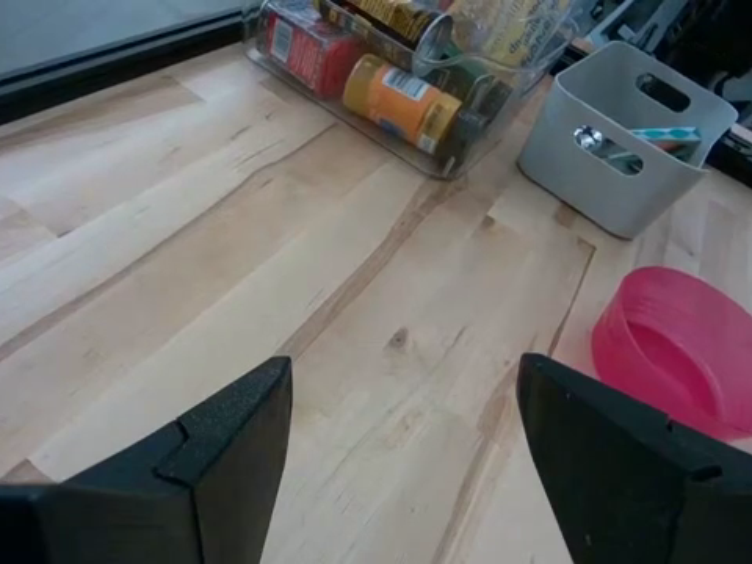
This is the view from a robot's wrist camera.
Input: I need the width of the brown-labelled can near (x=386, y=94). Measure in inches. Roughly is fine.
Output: My estimate is 2 inches.
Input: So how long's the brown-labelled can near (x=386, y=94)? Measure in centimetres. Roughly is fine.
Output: That's around 9 centimetres.
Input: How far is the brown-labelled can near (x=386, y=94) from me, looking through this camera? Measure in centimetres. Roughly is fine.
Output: It's 39 centimetres away.
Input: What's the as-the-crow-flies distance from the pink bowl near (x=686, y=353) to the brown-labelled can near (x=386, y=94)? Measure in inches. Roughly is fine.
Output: Around 11 inches, point to point.
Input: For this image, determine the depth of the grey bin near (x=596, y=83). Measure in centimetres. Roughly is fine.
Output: Depth: 51 centimetres.
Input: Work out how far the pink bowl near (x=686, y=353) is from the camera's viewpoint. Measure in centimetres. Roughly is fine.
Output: Roughly 36 centimetres from the viewpoint.
